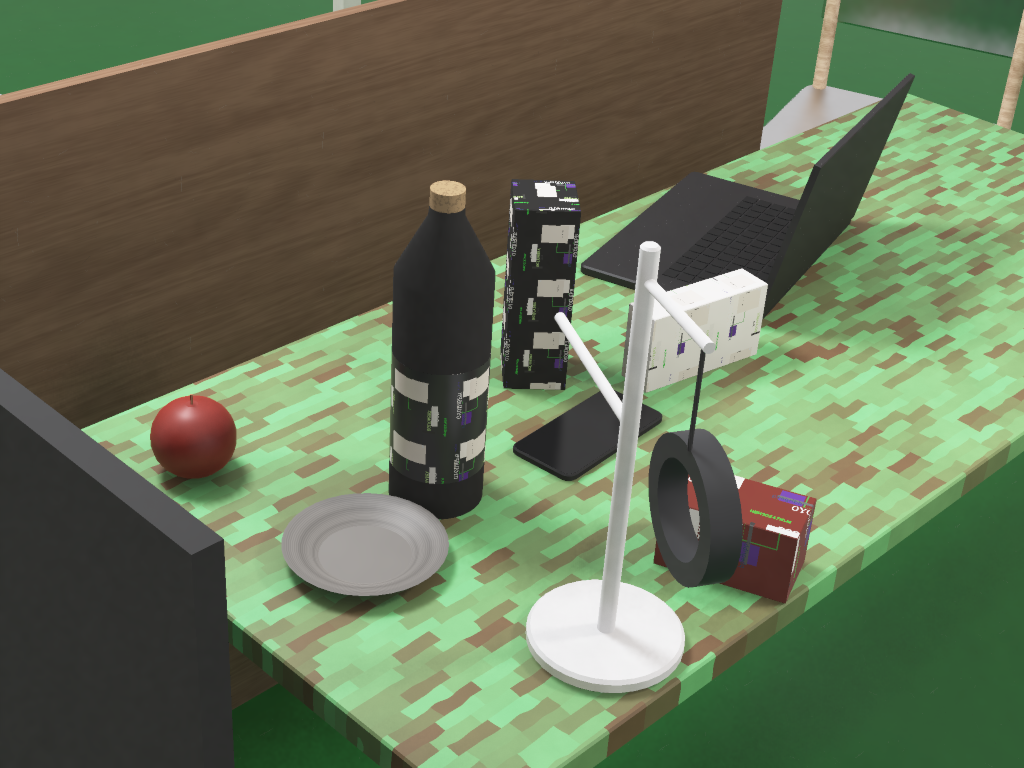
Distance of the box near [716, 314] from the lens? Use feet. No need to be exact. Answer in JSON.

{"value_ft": 5}

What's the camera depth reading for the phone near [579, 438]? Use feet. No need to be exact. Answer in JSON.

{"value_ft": 5}

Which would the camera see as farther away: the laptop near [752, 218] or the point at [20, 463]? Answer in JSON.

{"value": "laptop near [752, 218]"}

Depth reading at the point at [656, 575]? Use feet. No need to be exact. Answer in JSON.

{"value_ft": 5}

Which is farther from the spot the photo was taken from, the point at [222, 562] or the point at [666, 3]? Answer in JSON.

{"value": "point at [666, 3]"}

